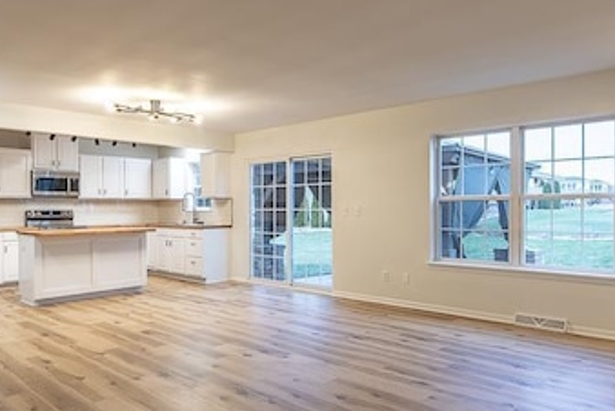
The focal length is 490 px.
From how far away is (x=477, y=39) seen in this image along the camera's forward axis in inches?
143

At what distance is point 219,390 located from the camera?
125 inches

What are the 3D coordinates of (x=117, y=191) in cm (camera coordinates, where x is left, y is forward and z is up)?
(344, 851, 25)

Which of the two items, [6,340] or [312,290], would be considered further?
[312,290]

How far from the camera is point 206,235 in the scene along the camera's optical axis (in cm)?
773

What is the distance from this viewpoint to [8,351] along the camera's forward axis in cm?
386

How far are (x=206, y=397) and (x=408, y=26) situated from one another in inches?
108

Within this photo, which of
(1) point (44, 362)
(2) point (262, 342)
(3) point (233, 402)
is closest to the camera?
(3) point (233, 402)

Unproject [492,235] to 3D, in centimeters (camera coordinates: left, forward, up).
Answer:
(-194, 546, -31)

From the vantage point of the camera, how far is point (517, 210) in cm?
523

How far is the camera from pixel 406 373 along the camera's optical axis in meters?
3.57

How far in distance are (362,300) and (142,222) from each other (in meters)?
4.90

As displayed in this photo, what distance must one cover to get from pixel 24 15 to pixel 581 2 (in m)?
3.38

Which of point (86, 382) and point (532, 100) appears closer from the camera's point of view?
point (86, 382)

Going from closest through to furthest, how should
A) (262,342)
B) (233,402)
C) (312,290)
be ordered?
(233,402)
(262,342)
(312,290)

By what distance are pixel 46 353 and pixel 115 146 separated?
5.40 m

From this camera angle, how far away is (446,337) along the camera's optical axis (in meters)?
4.59

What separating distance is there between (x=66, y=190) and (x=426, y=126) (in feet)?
18.7

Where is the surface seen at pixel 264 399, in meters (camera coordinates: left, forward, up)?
(0.28, 3.05, -1.20)

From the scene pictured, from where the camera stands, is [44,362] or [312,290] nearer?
[44,362]

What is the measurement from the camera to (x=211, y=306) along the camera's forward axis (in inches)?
231

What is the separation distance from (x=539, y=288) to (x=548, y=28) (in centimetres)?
262

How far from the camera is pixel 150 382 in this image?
3270mm
